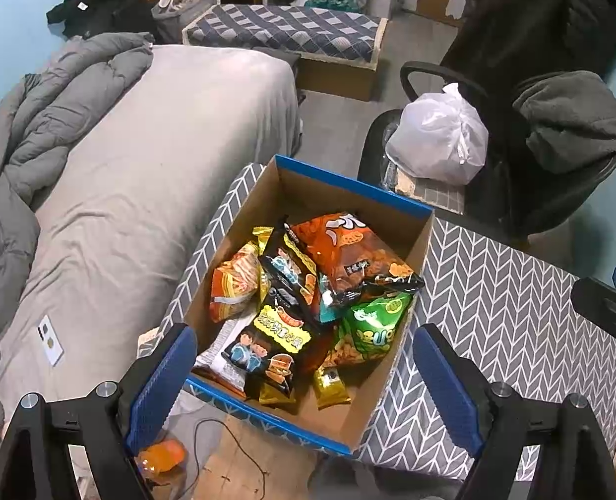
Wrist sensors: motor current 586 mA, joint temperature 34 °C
Query: Compared with point x=342, y=221, is point x=304, y=83 farther from the camera? Answer yes or no.
Result: yes
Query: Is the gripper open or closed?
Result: The gripper is open.
Query: Say which is more distant from the camera: point x=141, y=24 or the topmost green packet at x=372, y=330. Reply in plain English.
Result: Point x=141, y=24 is more distant.
Query: Can you tell how far point x=113, y=213 is from the camera, in inches? Reply in plain English.
Result: Roughly 31 inches.
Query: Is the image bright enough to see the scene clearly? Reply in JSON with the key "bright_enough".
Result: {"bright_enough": true}
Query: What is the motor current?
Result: 586 mA
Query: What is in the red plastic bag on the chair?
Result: The bag on the chair is white, and its contents can't be made out.
